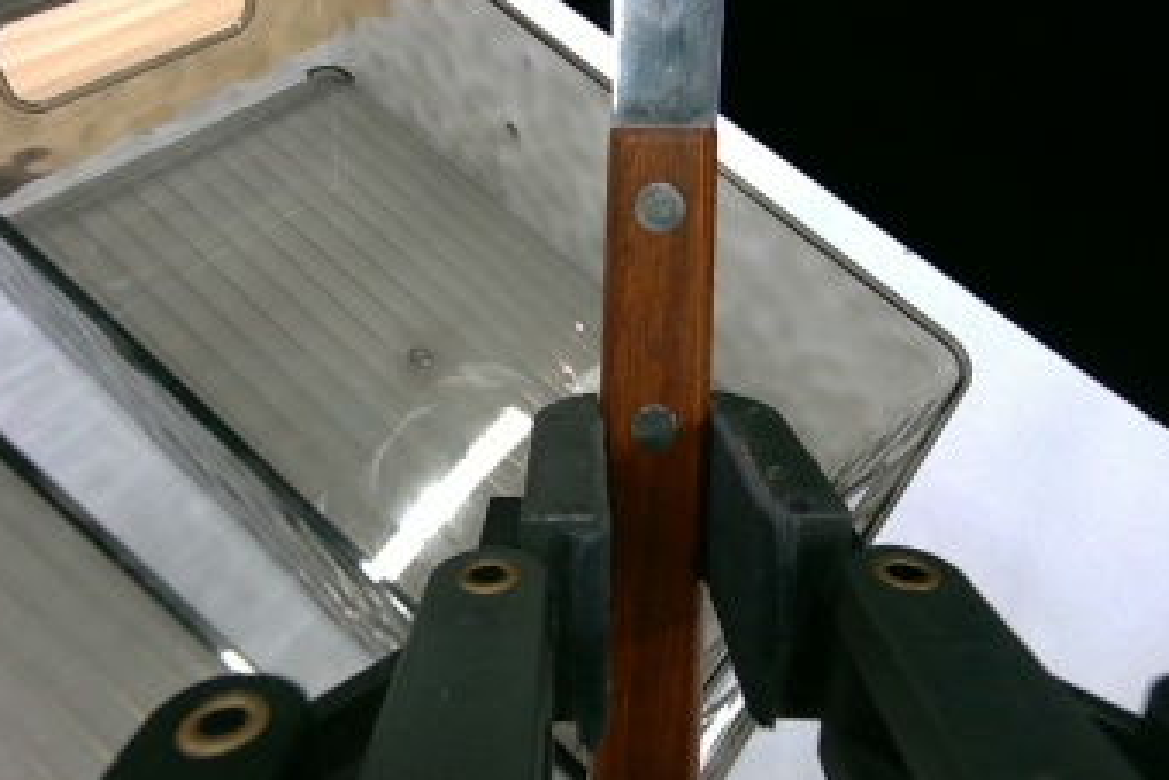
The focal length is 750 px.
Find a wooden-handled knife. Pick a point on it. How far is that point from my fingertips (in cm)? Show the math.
Where the fingertips would meet: pixel (653, 453), depth: about 11.4 cm
Wooden-handled knife: pixel (656, 336), depth: about 8.8 cm
Forward = object depth - fingertip depth = 8.8 - 11.4 = -2.6 cm
Right of the fingertips: about -0.2 cm
Down from the fingertips: about -1.5 cm
Total distance = sqrt(forward^2 + right^2 + down^2) = sqrt((-2.6)^2 + (-0.2)^2 + (-1.5)^2) = 3.0 cm
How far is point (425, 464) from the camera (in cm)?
23.4
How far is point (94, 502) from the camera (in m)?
0.204
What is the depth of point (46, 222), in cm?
24.3
